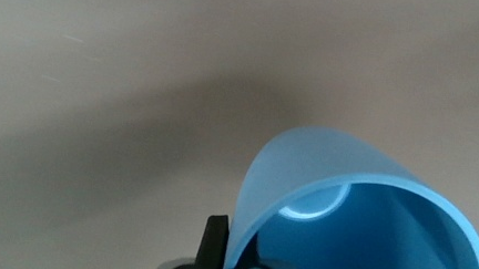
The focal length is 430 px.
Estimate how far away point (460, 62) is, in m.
0.311
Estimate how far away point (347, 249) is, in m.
0.204
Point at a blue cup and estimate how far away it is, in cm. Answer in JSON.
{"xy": [329, 206], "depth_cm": 22.9}
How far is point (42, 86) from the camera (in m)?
0.265
